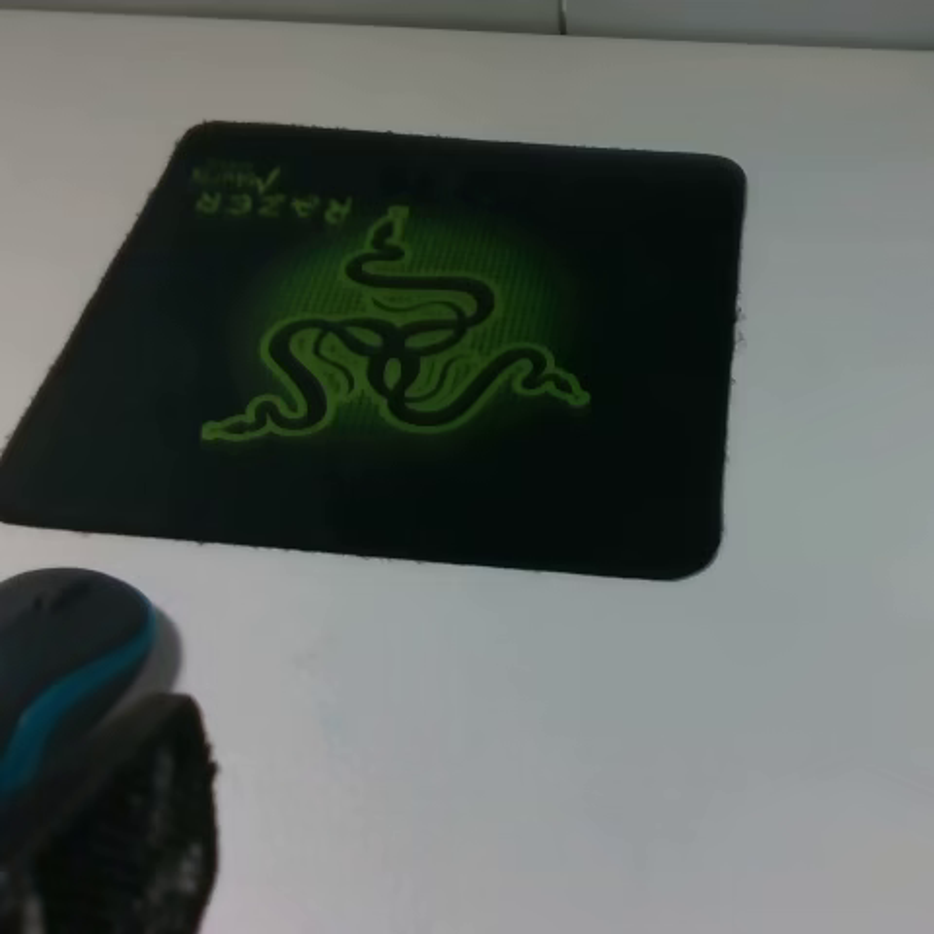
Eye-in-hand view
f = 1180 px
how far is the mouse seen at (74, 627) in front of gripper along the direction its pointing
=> roughly 24.0 centimeters
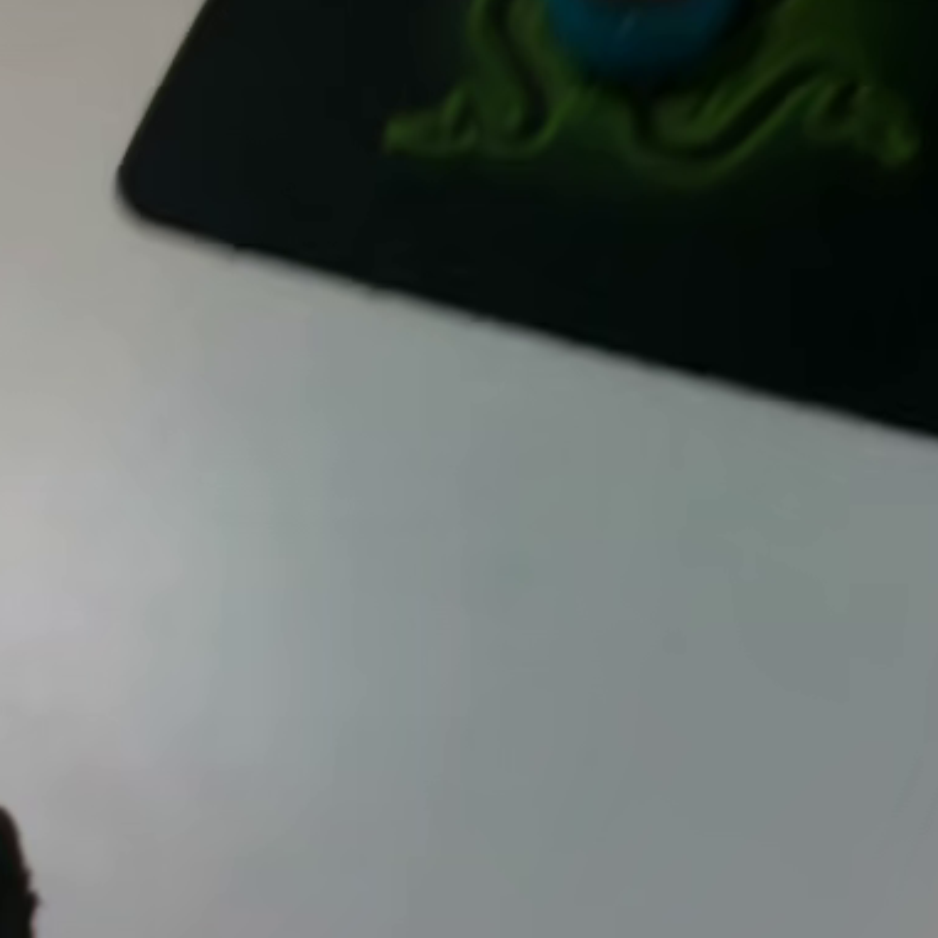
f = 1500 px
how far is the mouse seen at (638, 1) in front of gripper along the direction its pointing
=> roughly 34.3 centimeters
